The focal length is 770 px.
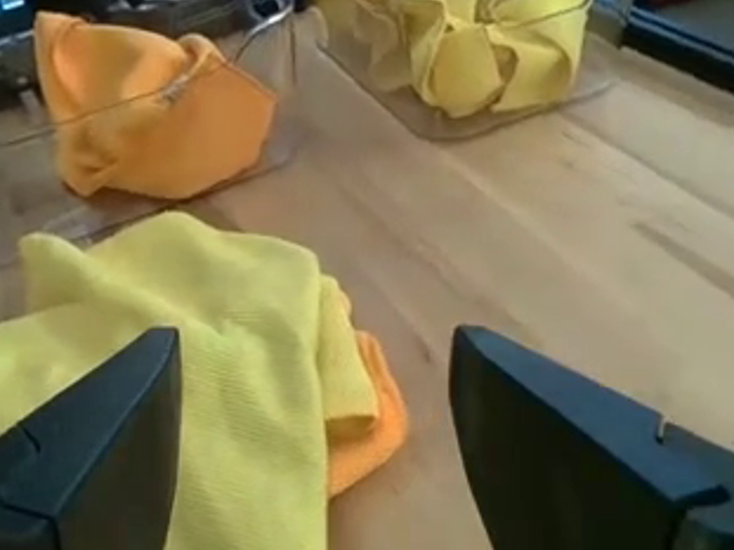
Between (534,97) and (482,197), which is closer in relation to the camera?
(482,197)

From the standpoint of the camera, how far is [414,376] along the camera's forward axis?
0.363 meters

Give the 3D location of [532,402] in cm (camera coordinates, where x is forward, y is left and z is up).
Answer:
(8.6, -1.7, -1.3)

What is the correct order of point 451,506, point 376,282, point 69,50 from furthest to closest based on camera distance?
point 69,50 > point 376,282 > point 451,506

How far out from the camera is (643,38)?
585 millimetres

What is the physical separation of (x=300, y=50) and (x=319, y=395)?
41.8 cm

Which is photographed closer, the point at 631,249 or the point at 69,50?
the point at 631,249

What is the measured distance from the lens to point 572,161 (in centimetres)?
48.2

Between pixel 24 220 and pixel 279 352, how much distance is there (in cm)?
27.2

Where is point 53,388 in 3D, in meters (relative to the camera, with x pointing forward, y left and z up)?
(0.299, 0.127, -0.046)

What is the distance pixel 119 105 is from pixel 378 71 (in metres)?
0.197

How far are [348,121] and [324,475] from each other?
12.36 inches

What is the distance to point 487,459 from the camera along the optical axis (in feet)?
0.319

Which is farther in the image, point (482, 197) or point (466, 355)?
point (482, 197)

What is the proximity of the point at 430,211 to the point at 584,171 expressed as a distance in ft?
0.314

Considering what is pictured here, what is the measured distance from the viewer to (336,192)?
482mm

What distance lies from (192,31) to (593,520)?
679mm

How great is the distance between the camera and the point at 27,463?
63 mm

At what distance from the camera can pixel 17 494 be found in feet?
0.193

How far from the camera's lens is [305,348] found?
12.33 inches

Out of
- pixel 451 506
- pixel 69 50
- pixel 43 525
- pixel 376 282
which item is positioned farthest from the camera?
pixel 69 50

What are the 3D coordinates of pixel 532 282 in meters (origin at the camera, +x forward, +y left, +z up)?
(0.406, -0.082, -0.003)

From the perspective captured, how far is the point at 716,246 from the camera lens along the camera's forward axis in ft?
1.357
